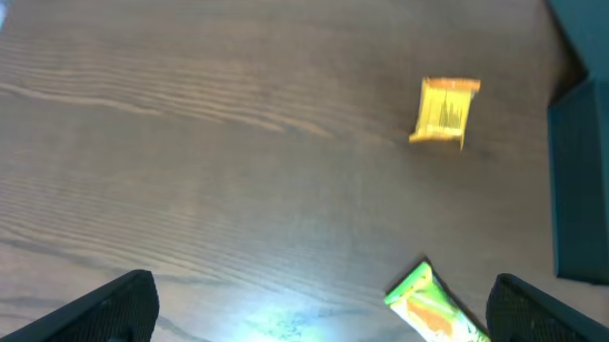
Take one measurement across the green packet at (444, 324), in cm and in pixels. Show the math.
Physical size: about 4.5 cm
Edges: (427, 341), (461, 309)
Apparent size = sqrt((461 - 427)^2 + (341 - 309)^2) = 47 px
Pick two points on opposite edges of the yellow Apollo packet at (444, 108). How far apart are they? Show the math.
Physical size: about 6.9 cm
Edges: (438, 138), (452, 79)
Apparent size = sqrt((452 - 438)^2 + (138 - 79)^2) = 61 px
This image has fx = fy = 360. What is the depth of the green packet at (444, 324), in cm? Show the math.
Distance = focal length * physical size / apparent size = 360 * 4.5 / 47 = 34.5 cm
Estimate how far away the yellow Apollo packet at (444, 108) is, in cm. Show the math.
Distance = focal length * physical size / apparent size = 360 * 6.9 / 61 = 40.7 cm
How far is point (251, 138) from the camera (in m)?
0.43
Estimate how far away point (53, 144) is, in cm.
46.4
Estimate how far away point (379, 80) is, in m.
0.43
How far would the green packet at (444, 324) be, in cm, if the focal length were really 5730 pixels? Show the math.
Distance = focal length * physical size / apparent size = 5730 * 4.5 / 47 = 548.6 cm
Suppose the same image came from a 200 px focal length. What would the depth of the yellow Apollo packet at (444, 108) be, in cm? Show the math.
Distance = focal length * physical size / apparent size = 200 * 6.9 / 61 = 22.6 cm
